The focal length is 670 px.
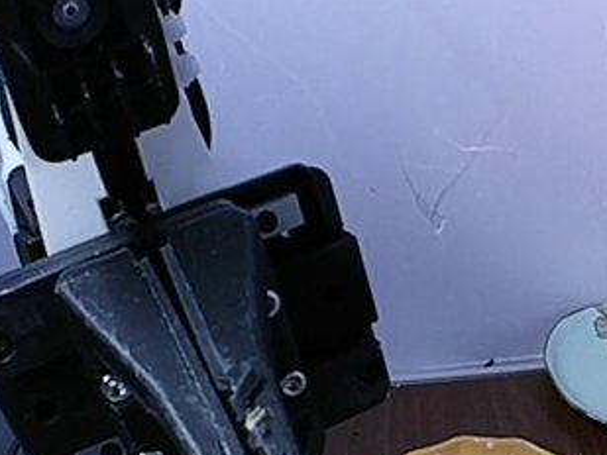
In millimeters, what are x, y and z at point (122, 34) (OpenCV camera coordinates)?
(-38, -41, 134)

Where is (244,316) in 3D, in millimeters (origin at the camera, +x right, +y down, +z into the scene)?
(-11, 16, 122)

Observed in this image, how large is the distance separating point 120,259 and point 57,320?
2.2 cm

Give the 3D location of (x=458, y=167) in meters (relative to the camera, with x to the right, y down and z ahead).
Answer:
(0.143, -0.056, 0.604)

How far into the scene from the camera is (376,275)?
0.657m

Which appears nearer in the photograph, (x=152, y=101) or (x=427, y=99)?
(x=152, y=101)

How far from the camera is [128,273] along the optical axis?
138mm

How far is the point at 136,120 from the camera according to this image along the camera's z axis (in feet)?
0.468

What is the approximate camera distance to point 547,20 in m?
0.539

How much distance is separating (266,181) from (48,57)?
0.067 metres

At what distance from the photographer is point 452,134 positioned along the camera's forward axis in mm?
589

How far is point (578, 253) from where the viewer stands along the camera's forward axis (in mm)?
640

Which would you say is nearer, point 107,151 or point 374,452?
point 107,151

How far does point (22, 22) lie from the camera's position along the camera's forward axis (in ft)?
0.404

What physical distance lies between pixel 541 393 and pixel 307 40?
39.0 centimetres

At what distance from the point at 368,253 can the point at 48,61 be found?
20.94 inches

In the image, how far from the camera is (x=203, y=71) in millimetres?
568

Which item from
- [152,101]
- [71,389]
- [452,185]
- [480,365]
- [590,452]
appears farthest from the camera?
[480,365]

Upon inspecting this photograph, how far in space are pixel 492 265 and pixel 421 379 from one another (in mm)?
133

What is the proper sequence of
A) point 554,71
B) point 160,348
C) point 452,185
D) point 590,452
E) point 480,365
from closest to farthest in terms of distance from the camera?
point 160,348, point 590,452, point 554,71, point 452,185, point 480,365

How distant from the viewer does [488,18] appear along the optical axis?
0.541 meters

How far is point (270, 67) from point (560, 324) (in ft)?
1.258
